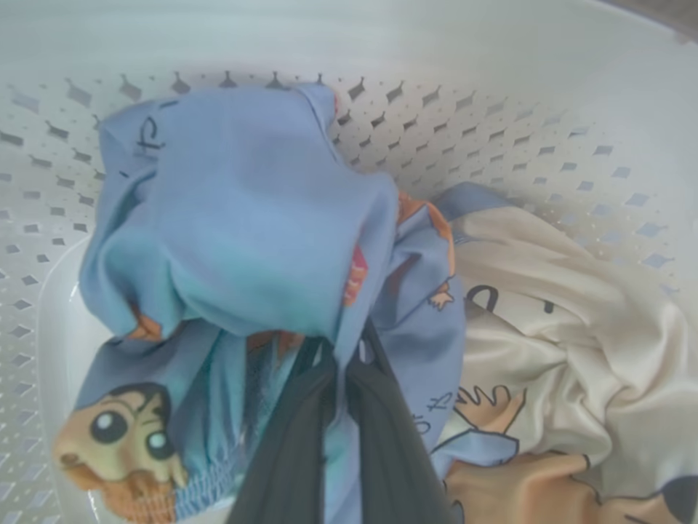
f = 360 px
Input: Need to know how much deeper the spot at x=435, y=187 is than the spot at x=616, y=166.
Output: Approximately 40mm.
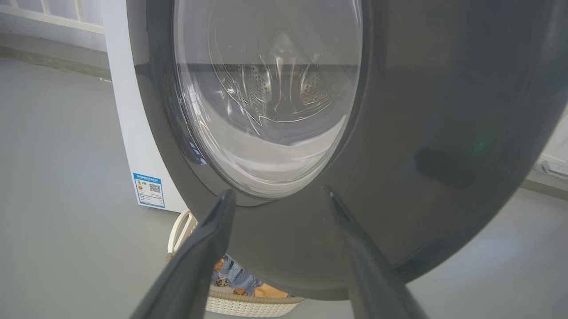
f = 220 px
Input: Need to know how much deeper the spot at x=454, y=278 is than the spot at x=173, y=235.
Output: Approximately 256mm.
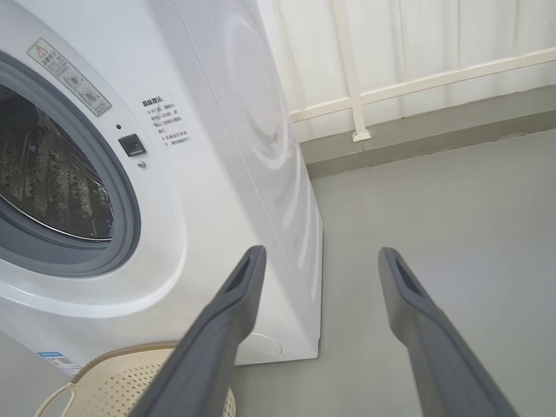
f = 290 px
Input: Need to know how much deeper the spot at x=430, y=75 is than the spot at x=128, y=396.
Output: Approximately 419mm.
